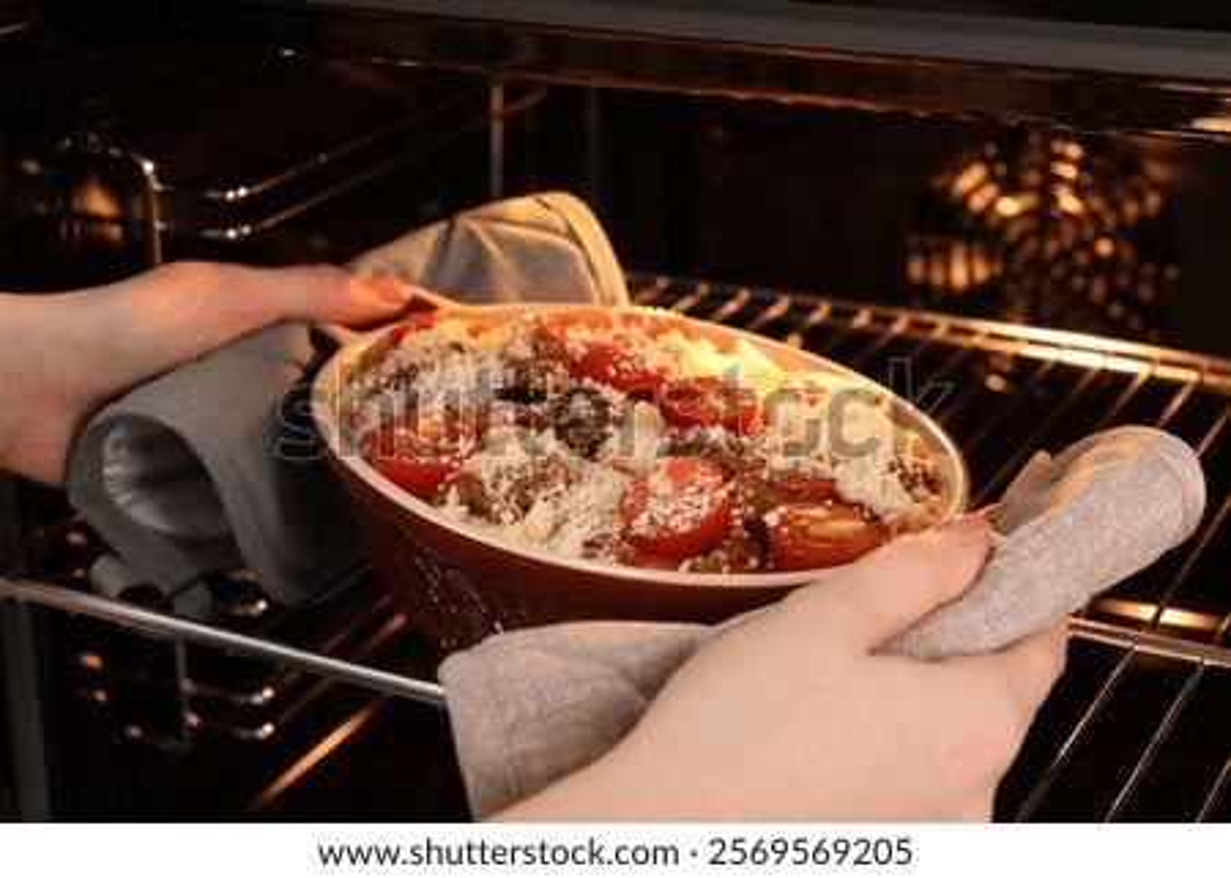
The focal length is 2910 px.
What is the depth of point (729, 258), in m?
1.38
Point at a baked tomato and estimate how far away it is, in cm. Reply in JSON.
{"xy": [822, 534], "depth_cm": 98.0}
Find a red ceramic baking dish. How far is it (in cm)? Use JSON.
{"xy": [532, 578], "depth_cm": 97.7}
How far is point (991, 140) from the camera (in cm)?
128.3
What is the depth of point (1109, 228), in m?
1.26
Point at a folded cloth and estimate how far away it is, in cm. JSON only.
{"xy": [1013, 597], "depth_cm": 90.9}
